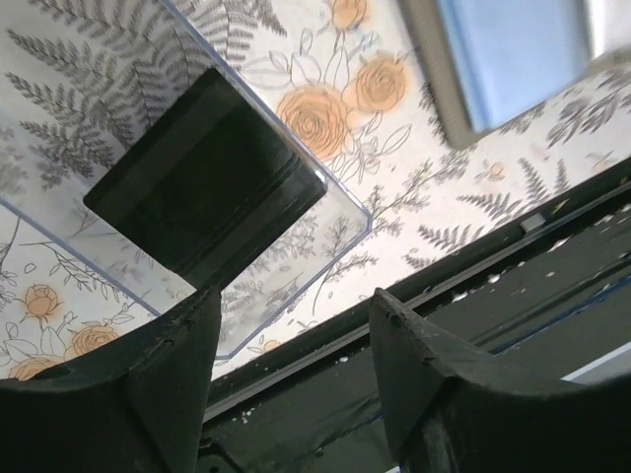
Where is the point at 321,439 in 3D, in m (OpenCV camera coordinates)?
(0.004, 0.148, 0.306)

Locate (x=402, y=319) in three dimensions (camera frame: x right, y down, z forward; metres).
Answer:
(0.022, 0.021, 0.108)

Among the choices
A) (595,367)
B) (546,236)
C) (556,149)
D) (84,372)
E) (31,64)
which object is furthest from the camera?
(595,367)

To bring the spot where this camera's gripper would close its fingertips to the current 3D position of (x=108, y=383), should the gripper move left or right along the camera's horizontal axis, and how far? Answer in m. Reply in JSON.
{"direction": "left", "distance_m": 0.024}

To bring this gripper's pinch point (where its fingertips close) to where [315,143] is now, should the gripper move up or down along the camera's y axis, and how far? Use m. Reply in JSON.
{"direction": "up", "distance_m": 0.070}

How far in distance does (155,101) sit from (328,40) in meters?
0.09

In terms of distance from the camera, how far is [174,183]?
0.19m

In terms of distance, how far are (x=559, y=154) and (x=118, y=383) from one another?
27.7 cm

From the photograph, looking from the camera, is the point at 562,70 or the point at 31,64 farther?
the point at 562,70

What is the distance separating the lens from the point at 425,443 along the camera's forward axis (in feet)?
0.28

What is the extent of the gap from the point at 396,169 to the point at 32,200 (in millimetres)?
191

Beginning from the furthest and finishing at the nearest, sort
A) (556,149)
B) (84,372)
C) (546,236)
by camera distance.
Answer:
1. (546,236)
2. (556,149)
3. (84,372)

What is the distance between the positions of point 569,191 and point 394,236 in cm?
11.9

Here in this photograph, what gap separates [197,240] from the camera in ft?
0.68

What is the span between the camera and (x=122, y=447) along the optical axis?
0.220 ft

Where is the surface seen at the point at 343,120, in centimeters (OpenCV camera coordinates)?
(1.5, -6.1, 22.4)

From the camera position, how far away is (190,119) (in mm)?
185

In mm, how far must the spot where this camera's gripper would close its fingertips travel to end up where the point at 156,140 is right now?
95

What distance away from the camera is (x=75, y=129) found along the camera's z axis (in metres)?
0.20

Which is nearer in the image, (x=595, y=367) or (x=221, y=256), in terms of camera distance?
(x=221, y=256)

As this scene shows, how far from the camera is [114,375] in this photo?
0.226 feet

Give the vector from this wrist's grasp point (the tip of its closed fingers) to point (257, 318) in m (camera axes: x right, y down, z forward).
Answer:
(-0.027, 0.030, 0.109)

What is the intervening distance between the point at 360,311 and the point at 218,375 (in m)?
0.10

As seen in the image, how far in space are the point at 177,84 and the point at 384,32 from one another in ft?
0.34

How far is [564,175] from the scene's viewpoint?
0.884ft

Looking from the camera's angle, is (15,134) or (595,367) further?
(595,367)

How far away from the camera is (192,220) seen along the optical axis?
202 millimetres
